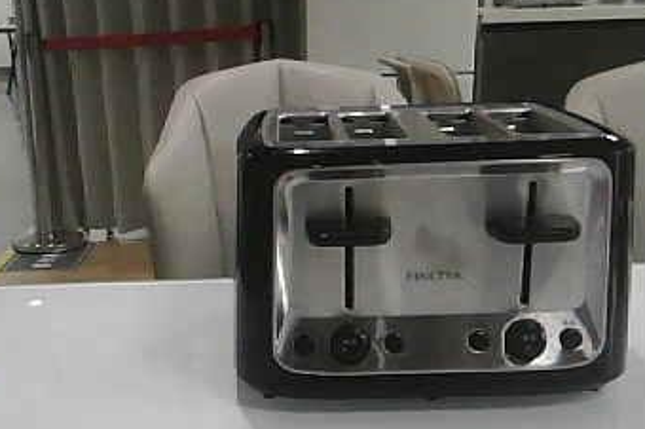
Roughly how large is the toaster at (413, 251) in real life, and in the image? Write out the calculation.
Real span ≈ 25.2 cm
Endpoints: (239, 251), (628, 251)
Span in the image = 628 − 239 = 389 px
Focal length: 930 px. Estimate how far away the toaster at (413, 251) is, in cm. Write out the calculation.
Depth = focal length × real span ÷ span in the image = 930 × 25.2 ÷ 389 = 60.2 cm
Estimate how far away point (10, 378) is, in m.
0.705
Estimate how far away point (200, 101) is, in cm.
149.2
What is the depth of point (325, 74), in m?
1.534
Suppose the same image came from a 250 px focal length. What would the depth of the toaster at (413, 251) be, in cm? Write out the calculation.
Depth = focal length × real span ÷ span in the image = 250 × 25.2 ÷ 389 = 16.2 cm
